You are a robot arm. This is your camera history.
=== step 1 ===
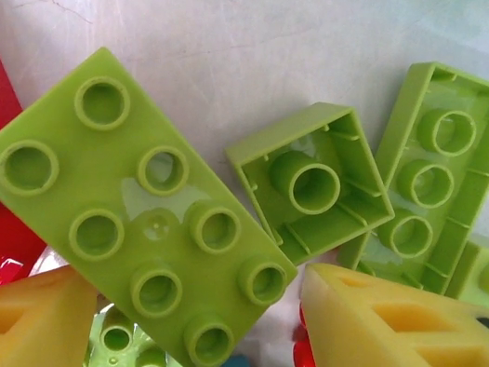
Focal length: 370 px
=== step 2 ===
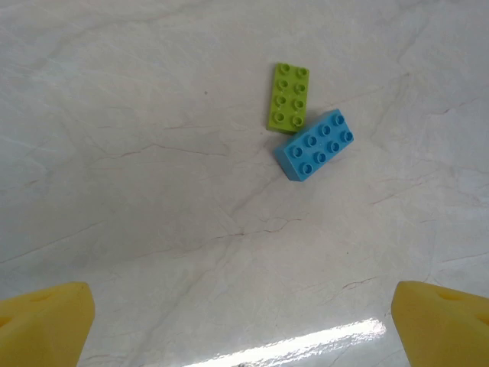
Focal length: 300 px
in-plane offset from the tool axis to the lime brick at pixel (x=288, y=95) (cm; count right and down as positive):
(+4, -3)
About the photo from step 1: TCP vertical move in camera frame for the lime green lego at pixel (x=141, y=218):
up
